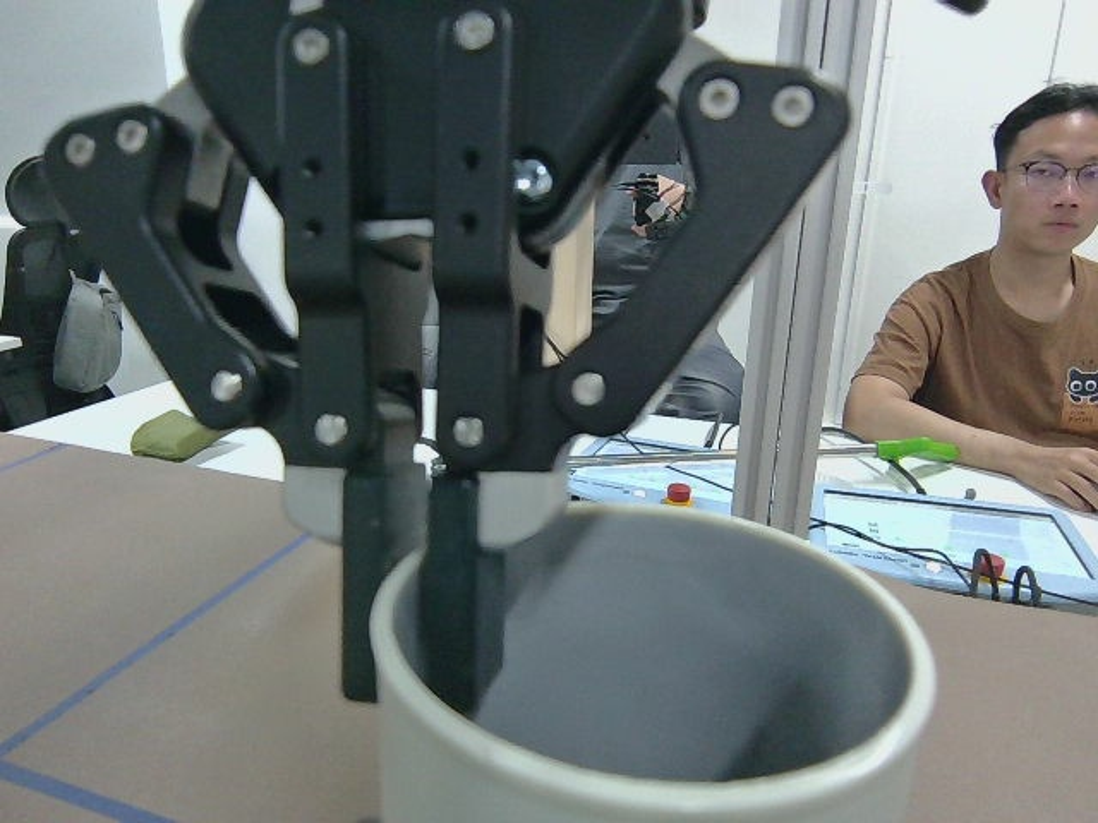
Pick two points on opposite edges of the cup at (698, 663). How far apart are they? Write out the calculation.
True size ≈ 7.8 cm
Edges: (376, 663), (932, 663)
Size in the image = 932 - 376 = 556 px
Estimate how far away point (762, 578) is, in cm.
15.5
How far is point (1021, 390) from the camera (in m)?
1.378
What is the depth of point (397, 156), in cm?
12.1
